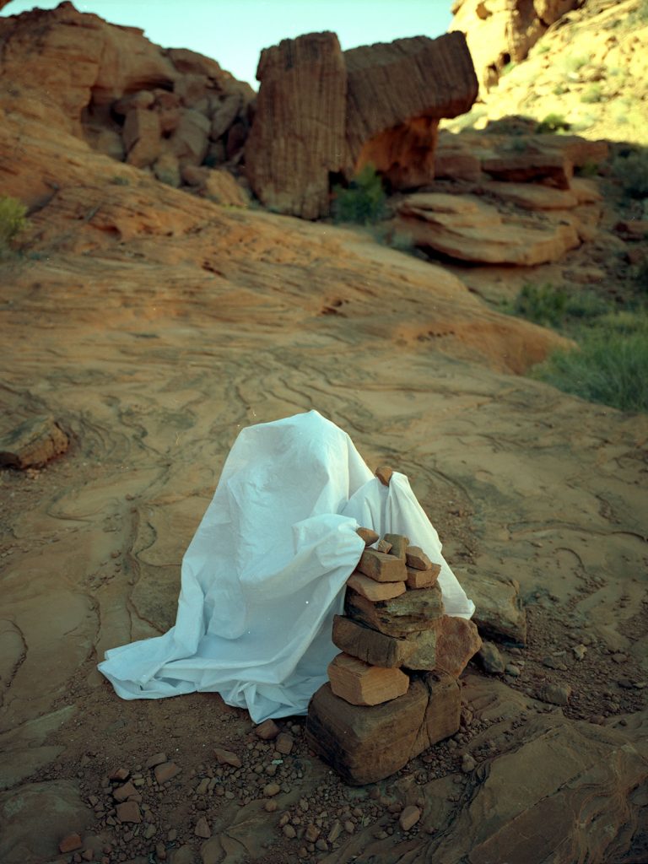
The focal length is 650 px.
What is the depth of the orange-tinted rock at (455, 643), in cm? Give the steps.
Edge pixels: (457, 617), (457, 678)
Physical span ≈ 23.5 cm
Span in pixels = 678 − 617 = 61 px
Distance from the camera = focal length × physical span / span in pixels = 650 × 23.5 / 61 = 250.4 cm
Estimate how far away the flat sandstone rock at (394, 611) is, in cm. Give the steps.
Edge pixels: (344, 614), (443, 611)
Physical span ≈ 33.5 cm
Span in pixels = √((443 − 344)² + (614 − 611)²) = 99 px
Distance from the camera = focal length × physical span / span in pixels = 650 × 33.5 / 99 = 219.9 cm
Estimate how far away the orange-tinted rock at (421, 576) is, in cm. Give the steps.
Edge pixels: (406, 579), (438, 575)
Physical span ≈ 11.1 cm
Span in pixels = √((438 − 406)² + (579 − 575)²) = 32 px
Distance from the camera = focal length × physical span / span in pixels = 650 × 11.1 / 32 = 225.5 cm
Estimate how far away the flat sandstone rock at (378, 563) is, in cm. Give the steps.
Edge pixels: (359, 560), (406, 576)
Physical span ≈ 16.6 cm
Span in pixels = √((406 − 359)² + (576 − 560)²) = 50 px
Distance from the camera = focal length × physical span / span in pixels = 650 × 16.6 / 50 = 215.8 cm
